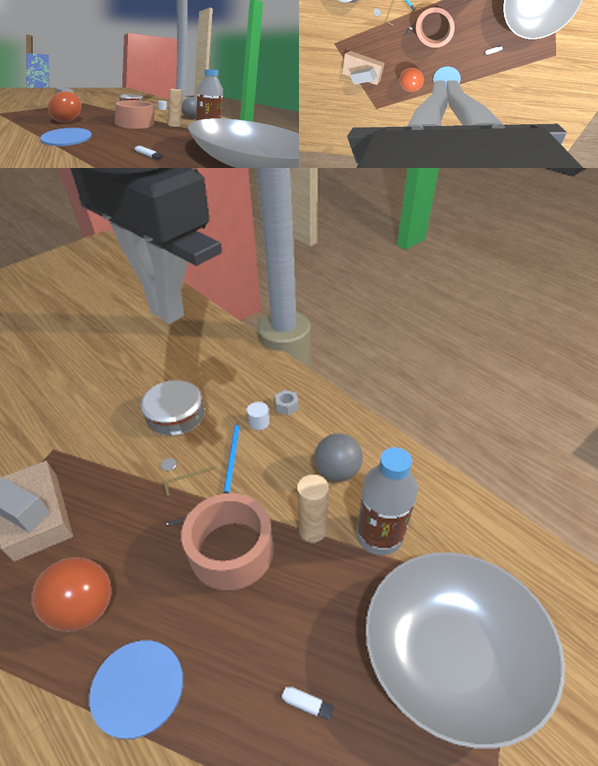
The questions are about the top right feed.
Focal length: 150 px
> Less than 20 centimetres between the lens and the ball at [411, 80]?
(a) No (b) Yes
(a) No
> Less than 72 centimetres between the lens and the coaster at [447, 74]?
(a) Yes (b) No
(a) Yes
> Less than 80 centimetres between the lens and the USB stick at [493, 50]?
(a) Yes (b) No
(a) Yes
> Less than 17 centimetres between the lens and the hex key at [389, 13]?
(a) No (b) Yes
(a) No
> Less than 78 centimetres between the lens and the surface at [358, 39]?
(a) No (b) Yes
(b) Yes
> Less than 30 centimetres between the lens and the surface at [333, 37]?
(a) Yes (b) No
(b) No
